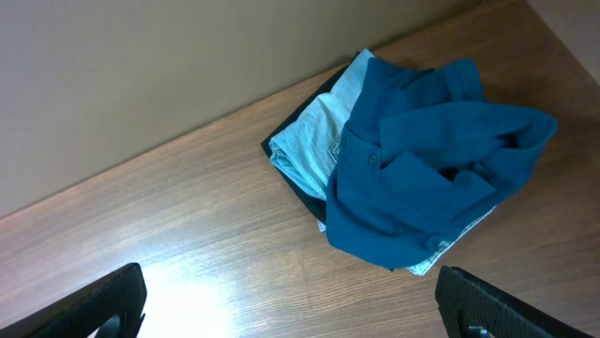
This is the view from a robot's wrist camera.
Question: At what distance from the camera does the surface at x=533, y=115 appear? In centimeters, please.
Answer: 29.5 cm

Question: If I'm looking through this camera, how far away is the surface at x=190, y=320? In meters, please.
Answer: 0.490 m

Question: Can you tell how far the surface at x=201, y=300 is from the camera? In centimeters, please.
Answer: 49.5 cm

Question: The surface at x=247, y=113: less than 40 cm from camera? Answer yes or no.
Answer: No

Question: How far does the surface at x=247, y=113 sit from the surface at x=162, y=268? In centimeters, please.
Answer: 31.9 cm

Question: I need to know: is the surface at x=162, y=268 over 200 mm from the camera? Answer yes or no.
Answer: Yes

